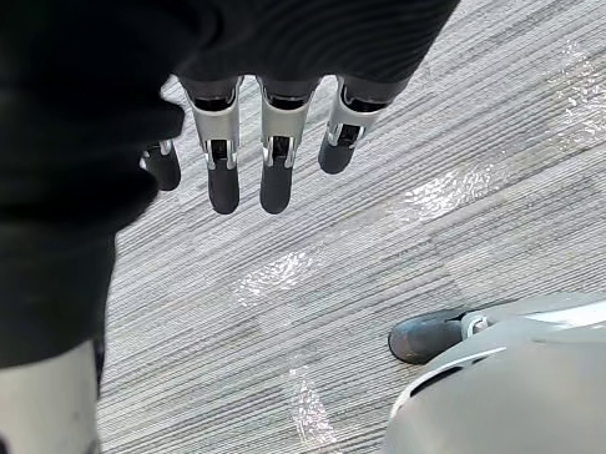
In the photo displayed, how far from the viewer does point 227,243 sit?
0.644m

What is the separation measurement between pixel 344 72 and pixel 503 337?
205 mm

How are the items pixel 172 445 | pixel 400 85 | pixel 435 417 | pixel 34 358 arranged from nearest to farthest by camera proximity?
pixel 34 358, pixel 400 85, pixel 435 417, pixel 172 445

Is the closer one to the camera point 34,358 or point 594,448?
point 34,358

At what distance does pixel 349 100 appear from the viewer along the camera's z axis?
0.386 ft

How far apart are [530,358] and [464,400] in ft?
0.098

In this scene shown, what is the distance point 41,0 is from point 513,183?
596 millimetres

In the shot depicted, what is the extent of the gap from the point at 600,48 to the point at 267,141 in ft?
1.980

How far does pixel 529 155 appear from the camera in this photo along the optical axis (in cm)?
54.5

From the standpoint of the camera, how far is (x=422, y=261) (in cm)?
55.6

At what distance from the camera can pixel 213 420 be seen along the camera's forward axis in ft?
1.992

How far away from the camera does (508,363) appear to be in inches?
6.26

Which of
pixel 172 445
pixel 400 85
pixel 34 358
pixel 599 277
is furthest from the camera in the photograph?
pixel 172 445

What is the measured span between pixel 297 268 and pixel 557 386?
468 mm

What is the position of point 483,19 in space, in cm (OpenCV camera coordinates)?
(26.3, -30.7, 58.7)

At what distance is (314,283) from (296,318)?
6.2 cm

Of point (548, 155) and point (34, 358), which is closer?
point (34, 358)

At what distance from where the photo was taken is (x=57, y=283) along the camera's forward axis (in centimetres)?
4.6

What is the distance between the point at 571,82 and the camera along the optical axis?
544 mm

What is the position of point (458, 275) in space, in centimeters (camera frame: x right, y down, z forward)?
(20.8, 6.5, 54.1)

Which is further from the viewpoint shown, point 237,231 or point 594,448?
point 237,231

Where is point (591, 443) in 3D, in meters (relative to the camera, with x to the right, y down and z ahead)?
(0.087, 0.065, 0.123)

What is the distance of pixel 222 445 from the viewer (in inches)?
23.51
